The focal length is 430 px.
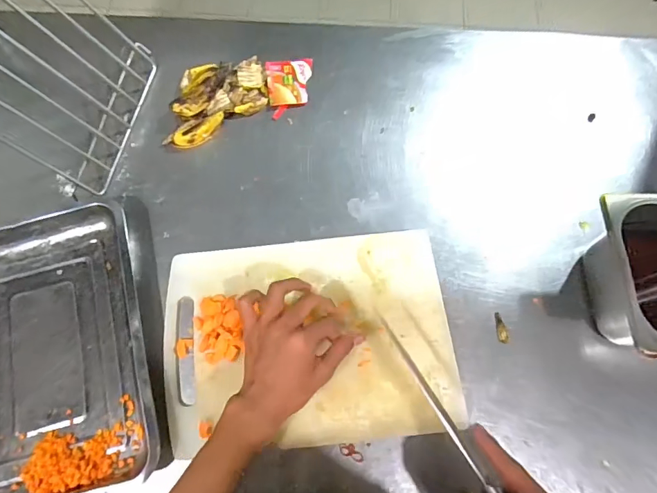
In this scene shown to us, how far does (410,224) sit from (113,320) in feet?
1.309

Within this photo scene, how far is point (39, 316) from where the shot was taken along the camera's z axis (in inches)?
20.22

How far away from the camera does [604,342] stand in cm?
53.9

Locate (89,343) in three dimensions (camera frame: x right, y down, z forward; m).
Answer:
(-0.297, 0.120, 0.509)

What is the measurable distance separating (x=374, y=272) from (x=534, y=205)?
241 millimetres

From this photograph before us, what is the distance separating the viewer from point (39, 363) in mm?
498

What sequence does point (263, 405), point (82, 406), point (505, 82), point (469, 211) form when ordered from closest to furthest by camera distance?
point (263, 405), point (82, 406), point (469, 211), point (505, 82)

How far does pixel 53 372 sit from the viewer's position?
1.616 feet

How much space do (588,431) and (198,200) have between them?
1.813 ft

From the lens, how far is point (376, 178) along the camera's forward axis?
60.2 centimetres

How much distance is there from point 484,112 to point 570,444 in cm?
44.6

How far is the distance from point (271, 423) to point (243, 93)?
451 mm

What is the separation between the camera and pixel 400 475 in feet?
1.563

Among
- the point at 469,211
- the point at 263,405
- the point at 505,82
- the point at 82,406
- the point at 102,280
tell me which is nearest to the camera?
the point at 263,405

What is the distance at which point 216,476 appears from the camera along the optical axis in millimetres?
385

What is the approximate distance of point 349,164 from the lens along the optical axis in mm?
608

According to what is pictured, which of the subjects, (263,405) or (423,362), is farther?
(423,362)

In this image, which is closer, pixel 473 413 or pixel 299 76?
pixel 473 413

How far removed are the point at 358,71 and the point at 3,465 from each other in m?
0.696

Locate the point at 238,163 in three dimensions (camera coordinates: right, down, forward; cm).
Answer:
(-12.9, -11.8, 60.0)

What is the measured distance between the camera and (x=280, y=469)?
0.455 meters

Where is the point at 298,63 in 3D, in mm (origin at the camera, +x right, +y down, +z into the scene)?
(-47, -278, 648)

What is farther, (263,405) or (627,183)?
(627,183)
